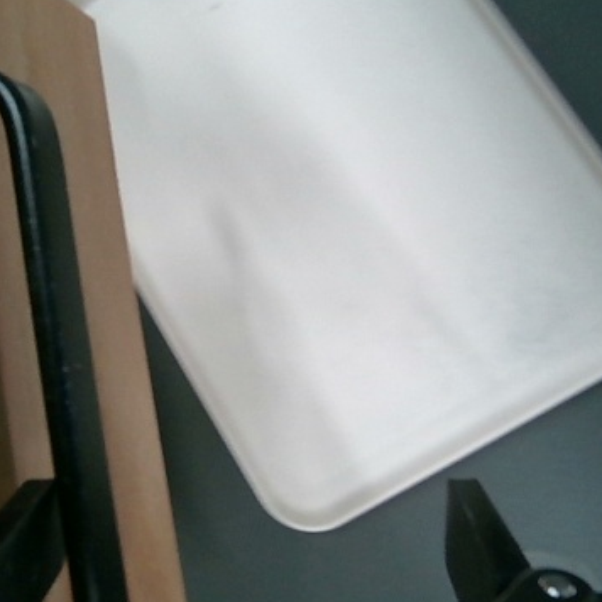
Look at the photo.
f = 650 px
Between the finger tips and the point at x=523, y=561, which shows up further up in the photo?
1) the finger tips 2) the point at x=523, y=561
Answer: 1)
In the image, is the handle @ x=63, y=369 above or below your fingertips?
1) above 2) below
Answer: 1)
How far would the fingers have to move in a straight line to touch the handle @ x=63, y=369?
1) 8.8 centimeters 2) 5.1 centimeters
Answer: 2)
